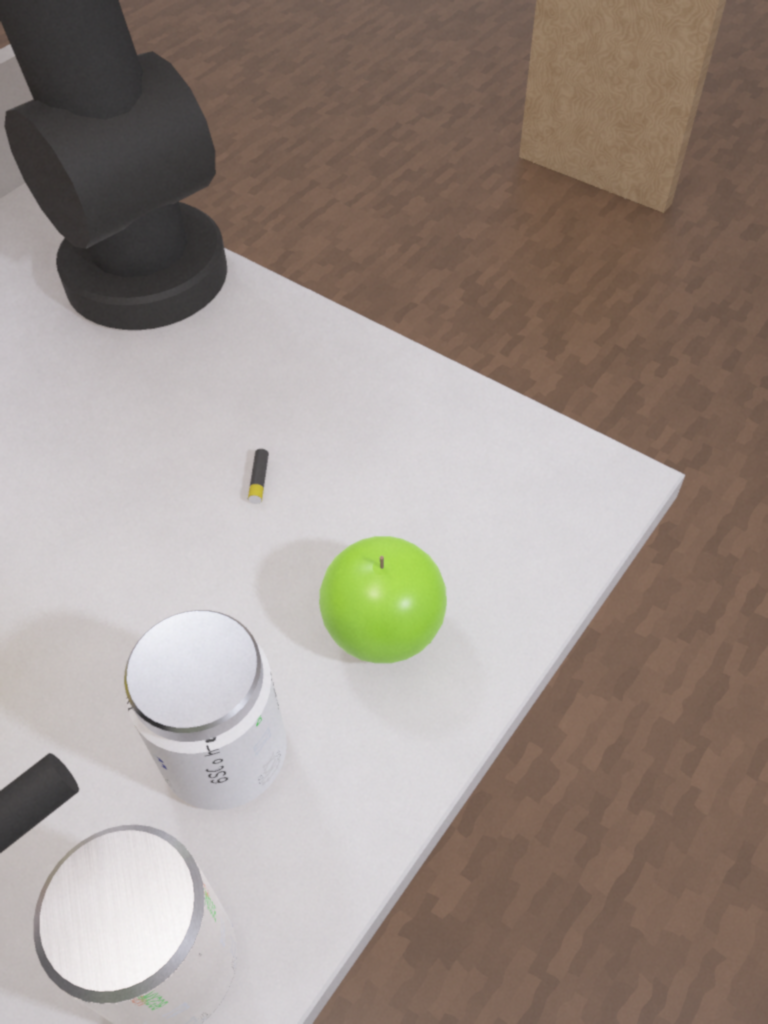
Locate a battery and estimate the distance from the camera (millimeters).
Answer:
[258, 476], 678 millimeters

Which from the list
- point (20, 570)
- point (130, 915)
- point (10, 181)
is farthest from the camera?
point (10, 181)

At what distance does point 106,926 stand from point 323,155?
1.821m

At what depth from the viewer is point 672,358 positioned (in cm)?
160.1

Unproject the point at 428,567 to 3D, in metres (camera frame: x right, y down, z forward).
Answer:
(0.027, 0.033, 0.566)

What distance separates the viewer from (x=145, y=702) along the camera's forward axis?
46.7cm

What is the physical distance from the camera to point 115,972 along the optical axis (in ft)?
1.289

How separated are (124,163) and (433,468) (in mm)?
314

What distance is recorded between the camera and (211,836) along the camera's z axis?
535mm

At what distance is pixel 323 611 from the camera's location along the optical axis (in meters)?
0.570

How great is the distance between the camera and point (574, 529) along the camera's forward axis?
0.658 metres

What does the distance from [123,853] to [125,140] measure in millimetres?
498

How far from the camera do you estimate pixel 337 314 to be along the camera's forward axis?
2.606 ft

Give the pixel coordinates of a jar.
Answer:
(206, 708)

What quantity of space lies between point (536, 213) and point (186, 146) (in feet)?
4.131

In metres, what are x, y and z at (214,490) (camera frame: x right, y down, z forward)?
(-0.123, -0.016, 0.684)

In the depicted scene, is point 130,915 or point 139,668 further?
point 139,668

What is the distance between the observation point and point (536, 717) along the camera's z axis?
1217mm

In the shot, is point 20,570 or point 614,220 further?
point 614,220
